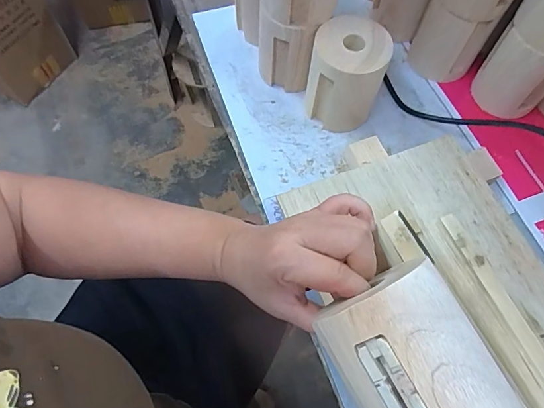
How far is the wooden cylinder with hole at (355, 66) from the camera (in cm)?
45.8
